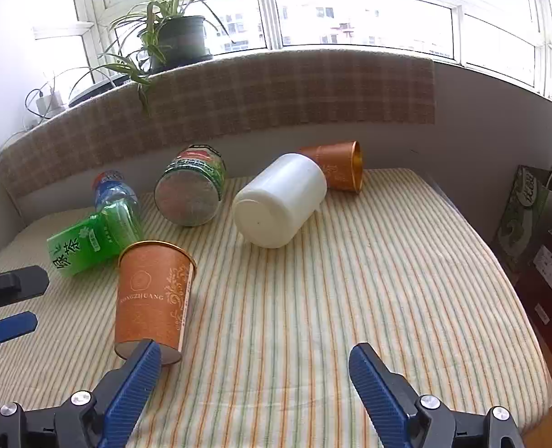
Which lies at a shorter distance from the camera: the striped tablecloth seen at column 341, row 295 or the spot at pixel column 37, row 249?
The striped tablecloth seen at column 341, row 295, it seems.
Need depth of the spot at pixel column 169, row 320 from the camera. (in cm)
Somewhere near 18.2 cm.
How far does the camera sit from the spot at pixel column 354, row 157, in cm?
About 36.6 cm.
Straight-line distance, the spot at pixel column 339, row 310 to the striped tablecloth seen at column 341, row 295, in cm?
Somewhere around 1.8 cm.
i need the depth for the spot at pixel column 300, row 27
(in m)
Its depth is about 0.988 m.
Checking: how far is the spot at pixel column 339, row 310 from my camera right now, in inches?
I'd say 9.0 in.
